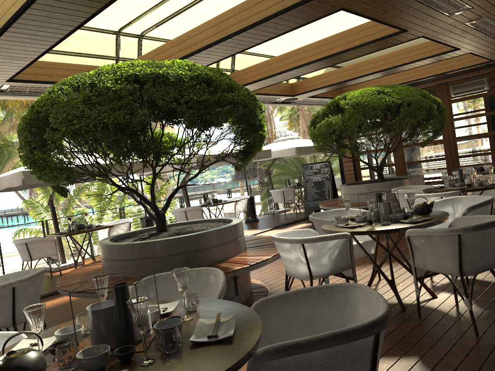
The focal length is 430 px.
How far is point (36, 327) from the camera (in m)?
1.59
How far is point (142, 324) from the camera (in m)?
1.49
